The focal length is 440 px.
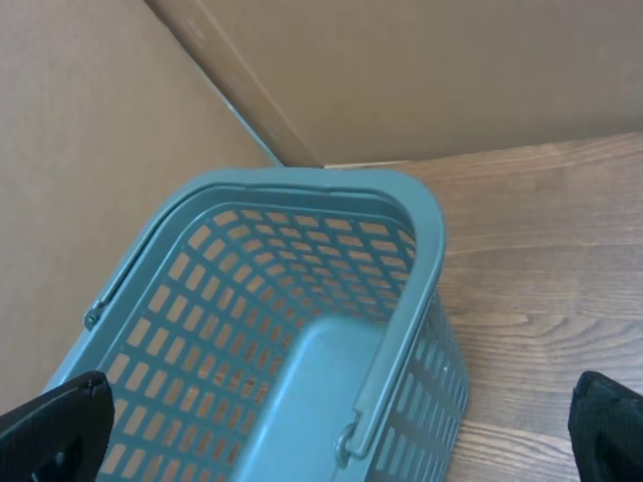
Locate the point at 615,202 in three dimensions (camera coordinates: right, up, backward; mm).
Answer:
(341, 44, -493)

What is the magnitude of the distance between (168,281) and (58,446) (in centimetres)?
37.8

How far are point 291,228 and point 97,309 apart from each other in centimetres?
19.0

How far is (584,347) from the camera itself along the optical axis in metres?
0.428

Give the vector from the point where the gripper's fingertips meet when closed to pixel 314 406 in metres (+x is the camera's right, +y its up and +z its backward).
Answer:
(-0.010, -0.166, -0.429)

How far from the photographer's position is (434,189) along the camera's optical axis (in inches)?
25.25

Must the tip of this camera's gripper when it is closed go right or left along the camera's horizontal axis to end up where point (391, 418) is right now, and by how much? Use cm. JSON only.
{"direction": "right", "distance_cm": 4.0}

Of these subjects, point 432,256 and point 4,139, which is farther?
point 4,139

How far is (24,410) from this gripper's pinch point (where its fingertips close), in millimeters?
56

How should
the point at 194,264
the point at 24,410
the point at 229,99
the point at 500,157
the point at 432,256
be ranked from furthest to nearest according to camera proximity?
the point at 229,99, the point at 500,157, the point at 194,264, the point at 432,256, the point at 24,410

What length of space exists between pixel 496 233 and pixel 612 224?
12.7 cm

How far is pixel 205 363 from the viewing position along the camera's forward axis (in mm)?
482

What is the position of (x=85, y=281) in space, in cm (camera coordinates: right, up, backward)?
(-31.0, -5.4, -57.6)

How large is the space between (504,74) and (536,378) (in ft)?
1.204

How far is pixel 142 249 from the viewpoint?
42.6 centimetres

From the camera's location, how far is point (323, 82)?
0.668 meters

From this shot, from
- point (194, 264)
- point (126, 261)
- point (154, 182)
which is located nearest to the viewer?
point (126, 261)

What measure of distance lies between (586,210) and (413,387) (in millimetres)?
361

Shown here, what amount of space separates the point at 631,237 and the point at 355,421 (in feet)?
1.363

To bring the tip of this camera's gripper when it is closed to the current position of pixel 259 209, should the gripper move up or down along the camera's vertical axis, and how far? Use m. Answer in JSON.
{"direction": "up", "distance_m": 0.063}

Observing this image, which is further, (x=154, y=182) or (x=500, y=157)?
(x=154, y=182)

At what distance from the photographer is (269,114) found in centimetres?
77.7

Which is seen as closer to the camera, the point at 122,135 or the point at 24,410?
the point at 24,410

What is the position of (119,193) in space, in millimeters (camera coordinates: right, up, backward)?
(-284, 67, -620)

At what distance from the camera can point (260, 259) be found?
0.493 m

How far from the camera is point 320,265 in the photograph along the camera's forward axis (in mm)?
453

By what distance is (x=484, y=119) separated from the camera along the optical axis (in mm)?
613
